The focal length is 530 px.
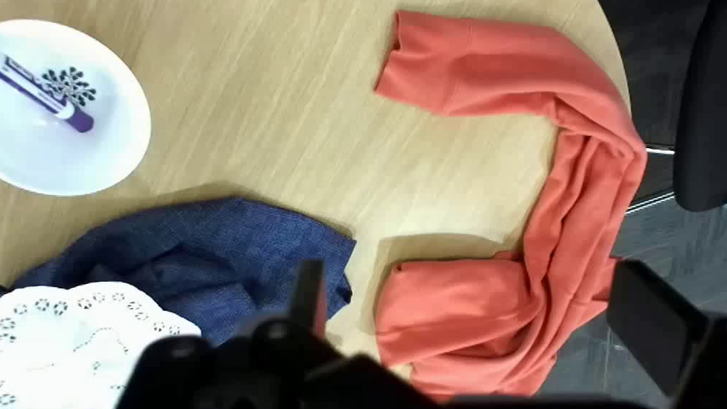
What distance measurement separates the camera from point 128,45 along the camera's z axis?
48.3 centimetres

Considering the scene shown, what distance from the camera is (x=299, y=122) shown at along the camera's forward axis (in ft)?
1.85

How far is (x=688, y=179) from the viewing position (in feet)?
3.85

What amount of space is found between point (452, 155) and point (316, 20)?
225mm

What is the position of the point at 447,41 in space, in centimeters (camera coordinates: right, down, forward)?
(8.6, -16.6, 54.4)

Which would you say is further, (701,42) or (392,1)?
(701,42)

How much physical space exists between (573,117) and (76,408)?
63.6cm

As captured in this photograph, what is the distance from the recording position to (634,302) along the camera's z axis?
14.3 centimetres

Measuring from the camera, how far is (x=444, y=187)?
25.76 inches

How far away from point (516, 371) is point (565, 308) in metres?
0.12

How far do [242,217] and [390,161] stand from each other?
18.0 cm

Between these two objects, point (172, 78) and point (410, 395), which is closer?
point (410, 395)

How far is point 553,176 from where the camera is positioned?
684 mm

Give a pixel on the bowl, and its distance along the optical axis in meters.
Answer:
(60,168), 0.482 meters

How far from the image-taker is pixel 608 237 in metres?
0.71

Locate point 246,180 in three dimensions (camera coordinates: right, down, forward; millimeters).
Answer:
(-127, -26, 579)

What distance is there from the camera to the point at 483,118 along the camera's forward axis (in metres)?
0.62

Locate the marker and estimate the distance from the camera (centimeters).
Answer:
(32, 90), 43.0 centimeters

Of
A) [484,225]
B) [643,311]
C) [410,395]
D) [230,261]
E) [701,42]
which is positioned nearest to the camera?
[410,395]
